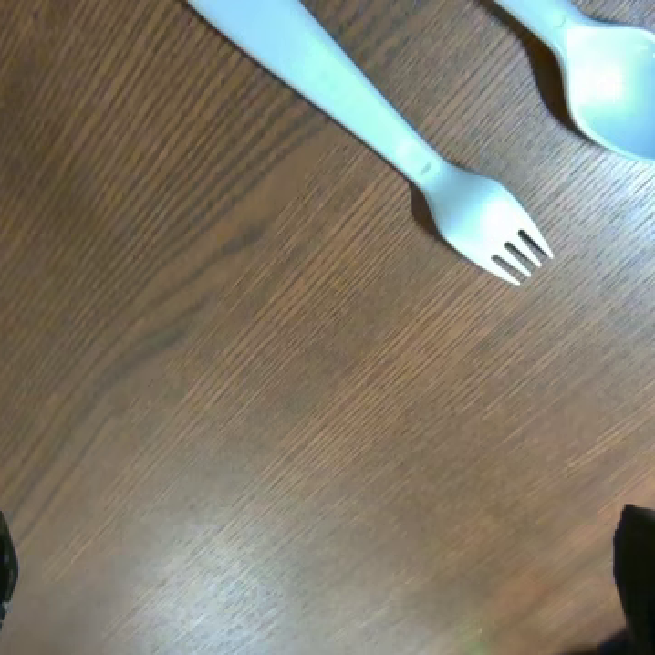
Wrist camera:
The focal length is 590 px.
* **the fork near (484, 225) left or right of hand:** Right.
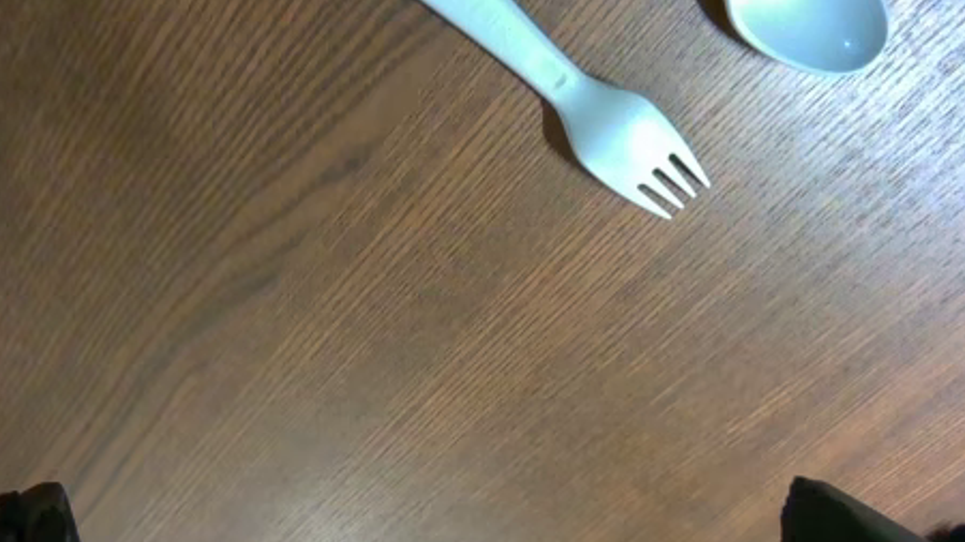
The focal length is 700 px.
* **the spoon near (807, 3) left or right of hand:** Right.
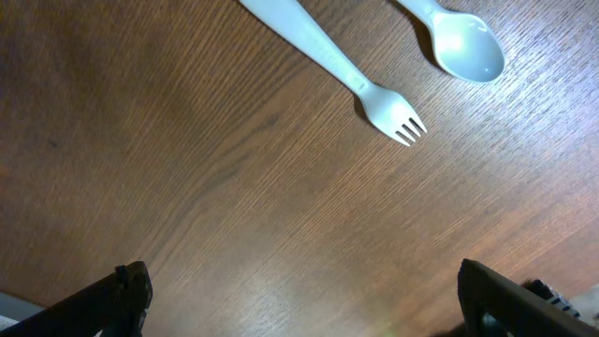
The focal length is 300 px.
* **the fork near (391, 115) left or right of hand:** Right.
